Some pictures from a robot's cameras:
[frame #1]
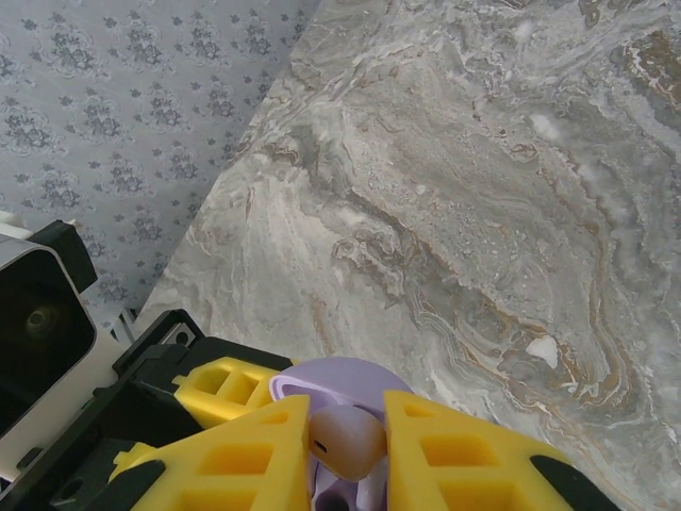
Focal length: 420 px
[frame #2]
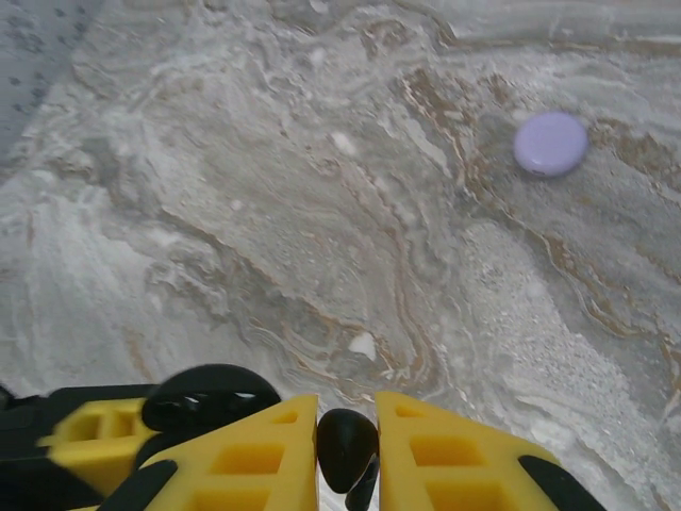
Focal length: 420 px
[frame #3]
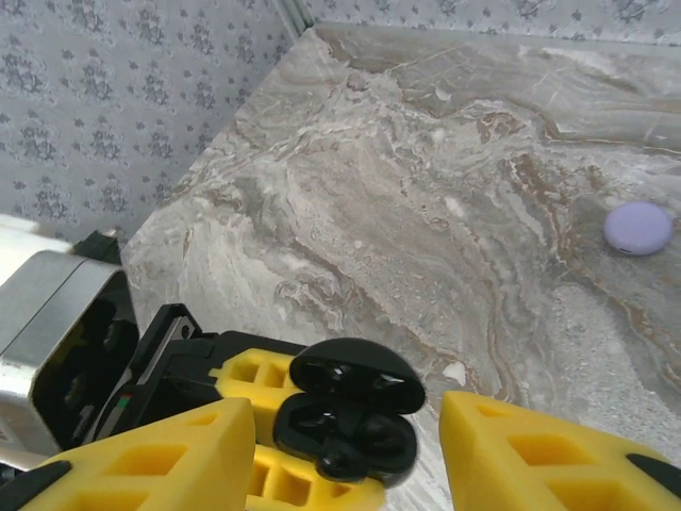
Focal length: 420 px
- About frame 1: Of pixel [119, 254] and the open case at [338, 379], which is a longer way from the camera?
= pixel [119, 254]
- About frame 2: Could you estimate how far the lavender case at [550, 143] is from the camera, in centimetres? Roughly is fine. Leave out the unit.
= 30
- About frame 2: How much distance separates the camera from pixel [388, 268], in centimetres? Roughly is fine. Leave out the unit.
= 32
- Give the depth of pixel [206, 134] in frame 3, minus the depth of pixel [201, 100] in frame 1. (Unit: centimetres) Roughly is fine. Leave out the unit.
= 11
